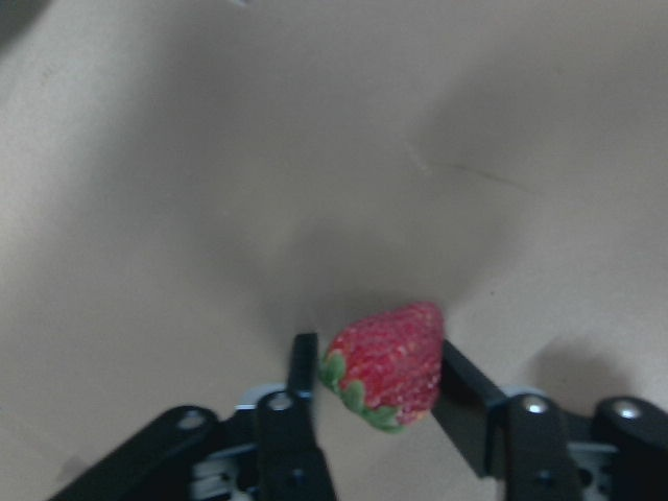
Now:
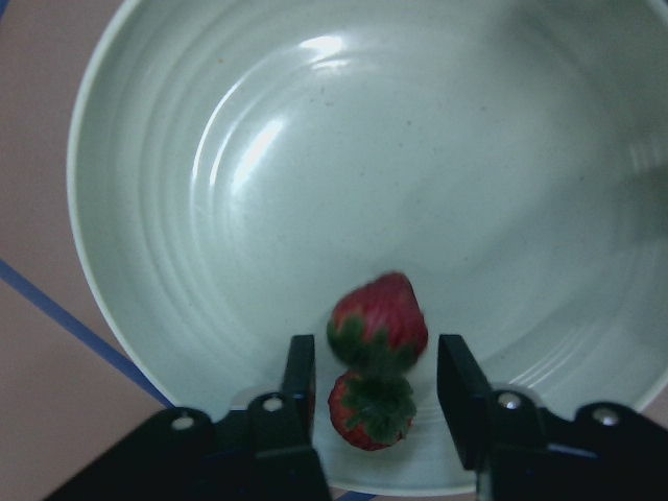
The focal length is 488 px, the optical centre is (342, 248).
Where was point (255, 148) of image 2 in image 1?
out of view
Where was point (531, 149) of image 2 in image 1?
out of view
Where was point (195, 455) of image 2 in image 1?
on the gripper
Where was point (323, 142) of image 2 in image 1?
out of view
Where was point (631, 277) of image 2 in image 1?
out of view
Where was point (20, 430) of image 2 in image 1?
out of view
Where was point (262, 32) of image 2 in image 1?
out of view
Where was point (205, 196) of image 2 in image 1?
out of view
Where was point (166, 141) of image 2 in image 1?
out of view
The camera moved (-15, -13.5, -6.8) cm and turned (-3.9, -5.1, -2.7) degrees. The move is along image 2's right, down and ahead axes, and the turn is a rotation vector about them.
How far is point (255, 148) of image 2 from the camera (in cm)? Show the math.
Same point in image 1: out of view, so can't triangulate
Depth by eye ≈ 16.2 cm
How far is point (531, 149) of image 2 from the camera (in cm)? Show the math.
Same point in image 1: out of view, so can't triangulate
Depth by eye ≈ 14.4 cm
